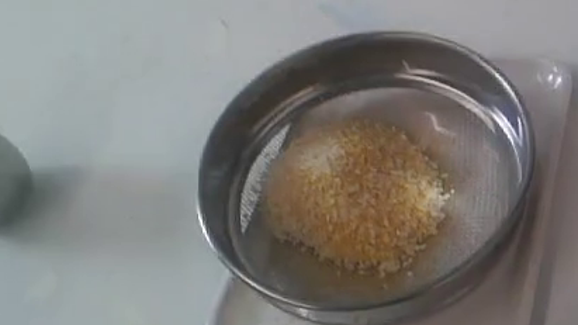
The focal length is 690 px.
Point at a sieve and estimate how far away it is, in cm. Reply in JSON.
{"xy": [422, 83], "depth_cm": 47.3}
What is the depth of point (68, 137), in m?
0.56
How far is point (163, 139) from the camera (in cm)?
53.1
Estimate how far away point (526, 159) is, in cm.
39.3
